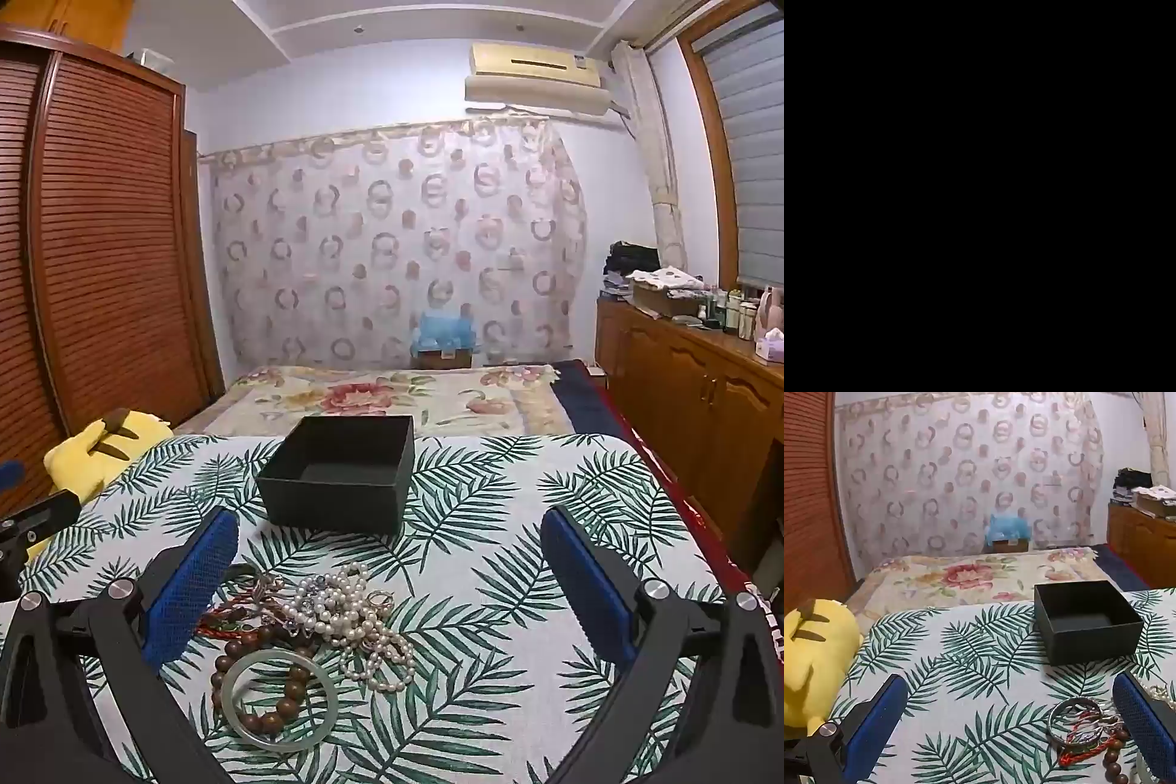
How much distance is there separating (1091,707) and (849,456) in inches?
95.35

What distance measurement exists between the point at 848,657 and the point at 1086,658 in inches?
23.84

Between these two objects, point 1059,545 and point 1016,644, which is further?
point 1059,545

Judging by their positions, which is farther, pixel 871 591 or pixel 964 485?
pixel 964 485

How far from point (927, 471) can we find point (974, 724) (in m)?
2.09

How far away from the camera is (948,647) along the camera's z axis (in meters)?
0.37

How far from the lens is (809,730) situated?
1.275ft

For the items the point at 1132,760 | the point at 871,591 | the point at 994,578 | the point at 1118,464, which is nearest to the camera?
the point at 1132,760

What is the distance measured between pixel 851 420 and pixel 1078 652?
245.7 cm

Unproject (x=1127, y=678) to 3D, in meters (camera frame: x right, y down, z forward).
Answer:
(0.060, 0.037, 0.087)

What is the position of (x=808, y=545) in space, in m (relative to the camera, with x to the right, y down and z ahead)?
(-0.745, -0.193, 0.905)

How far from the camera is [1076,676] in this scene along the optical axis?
0.941ft

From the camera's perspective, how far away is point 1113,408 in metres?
1.69

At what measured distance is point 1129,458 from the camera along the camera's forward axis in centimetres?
188.3

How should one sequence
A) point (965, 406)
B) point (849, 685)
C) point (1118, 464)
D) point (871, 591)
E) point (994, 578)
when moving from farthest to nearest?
point (1118, 464) → point (965, 406) → point (994, 578) → point (871, 591) → point (849, 685)

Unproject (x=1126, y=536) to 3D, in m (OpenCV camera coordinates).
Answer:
(1.241, -0.462, 1.899)

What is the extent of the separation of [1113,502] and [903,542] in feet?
6.42

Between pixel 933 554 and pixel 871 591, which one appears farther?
pixel 933 554

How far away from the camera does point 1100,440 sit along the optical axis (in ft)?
5.99

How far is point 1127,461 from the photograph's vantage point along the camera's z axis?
1.90 metres

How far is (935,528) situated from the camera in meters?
2.15

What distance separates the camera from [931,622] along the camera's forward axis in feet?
1.41

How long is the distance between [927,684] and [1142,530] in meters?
1.98
